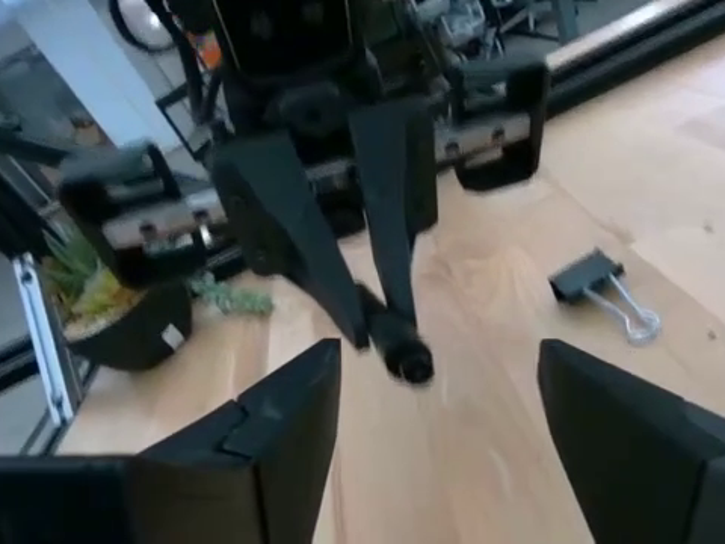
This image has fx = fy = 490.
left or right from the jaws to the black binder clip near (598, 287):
right
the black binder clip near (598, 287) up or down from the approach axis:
down
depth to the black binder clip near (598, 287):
25 cm
